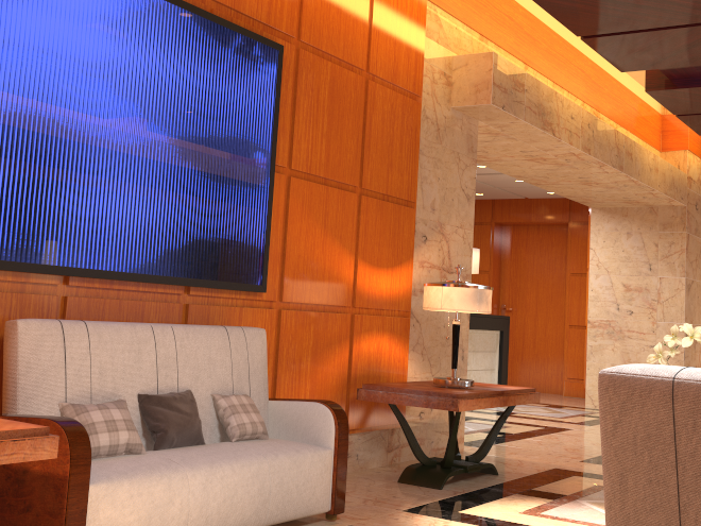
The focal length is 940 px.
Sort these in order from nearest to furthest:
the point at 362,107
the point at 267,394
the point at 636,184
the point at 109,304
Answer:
the point at 109,304
the point at 267,394
the point at 362,107
the point at 636,184

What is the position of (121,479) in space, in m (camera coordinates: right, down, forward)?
(-0.87, 0.82, 3.64)

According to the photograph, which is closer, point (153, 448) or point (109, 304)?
point (153, 448)

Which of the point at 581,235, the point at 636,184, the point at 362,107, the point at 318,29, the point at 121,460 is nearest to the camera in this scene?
the point at 121,460

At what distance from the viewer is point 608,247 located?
13.0m

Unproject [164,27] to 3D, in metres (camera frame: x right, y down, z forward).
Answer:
(-0.94, -1.18, 4.66)

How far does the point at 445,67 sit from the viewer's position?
741cm

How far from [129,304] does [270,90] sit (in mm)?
1556

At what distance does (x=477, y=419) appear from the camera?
10.4 meters

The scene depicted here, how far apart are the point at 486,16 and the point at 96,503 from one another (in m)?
5.79

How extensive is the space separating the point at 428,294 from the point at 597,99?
207 inches

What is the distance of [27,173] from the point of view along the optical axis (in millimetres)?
4010

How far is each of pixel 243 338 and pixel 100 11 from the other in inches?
70.0

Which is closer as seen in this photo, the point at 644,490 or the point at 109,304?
the point at 644,490

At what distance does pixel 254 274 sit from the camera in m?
5.31

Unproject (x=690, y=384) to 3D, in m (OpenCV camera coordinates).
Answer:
(0.69, 0.24, 1.92)

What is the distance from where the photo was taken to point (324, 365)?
236 inches

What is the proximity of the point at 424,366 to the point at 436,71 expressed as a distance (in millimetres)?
2274

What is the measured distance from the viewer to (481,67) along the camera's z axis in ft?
24.2

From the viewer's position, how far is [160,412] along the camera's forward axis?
13.9ft

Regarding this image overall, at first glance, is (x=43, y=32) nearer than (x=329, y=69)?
Yes

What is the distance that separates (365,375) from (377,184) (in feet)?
4.28

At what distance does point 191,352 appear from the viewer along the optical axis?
4.56 meters
